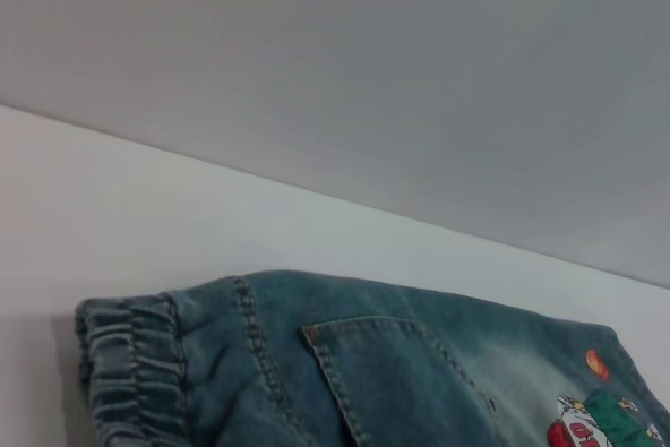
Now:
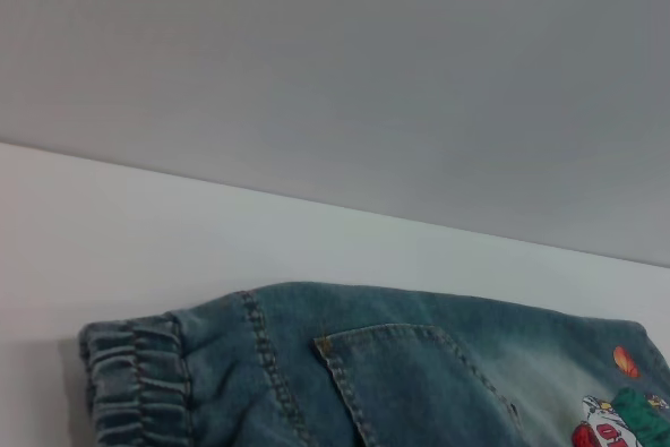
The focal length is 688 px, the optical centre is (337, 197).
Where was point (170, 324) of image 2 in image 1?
[166, 304]
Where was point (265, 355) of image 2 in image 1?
[255, 341]
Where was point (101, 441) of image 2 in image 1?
[97, 418]
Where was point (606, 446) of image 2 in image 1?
[578, 444]
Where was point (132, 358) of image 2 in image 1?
[130, 336]
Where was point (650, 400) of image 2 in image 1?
[620, 401]
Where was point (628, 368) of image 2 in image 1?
[600, 370]
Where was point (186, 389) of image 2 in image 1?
[180, 370]
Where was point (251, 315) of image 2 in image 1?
[243, 300]
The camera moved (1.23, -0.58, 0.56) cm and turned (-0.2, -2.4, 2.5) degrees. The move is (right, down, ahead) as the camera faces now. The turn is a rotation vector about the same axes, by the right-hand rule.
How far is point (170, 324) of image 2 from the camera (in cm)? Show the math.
Same point in image 1: (166, 304)
Lens distortion: small
With the camera's turn undone = (166, 304) rotated by (0.2, 2.4, -2.5) degrees = (201, 307)
Disparity in x = 201 - 170 = 31 px
Pixels from centre = 201 - 337 = -136 px
Depth = (focal length × move right - pixels from centre × move ahead) / disparity = (688 × 1.23 - (-136) × 0.56) / 31 = (846.24 - (-76.16)) / 31 = 922.4 / 31 = 29.8 cm
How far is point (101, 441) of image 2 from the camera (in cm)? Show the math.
Same point in image 1: (97, 418)
Lens distortion: small
With the camera's turn undone = (97, 418) rotated by (0.2, 2.4, -2.5) degrees = (139, 422)
Disparity in x = 139 - 101 = 38 px
Pixels from centre = 139 - 337 = -198 px
Depth = (focal length × move right - pixels from centre × move ahead) / disparity = (688 × 1.23 - (-198) × 0.56) / 38 = (846.24 - (-110.88)) / 38 = 957.12 / 38 = 25.2 cm
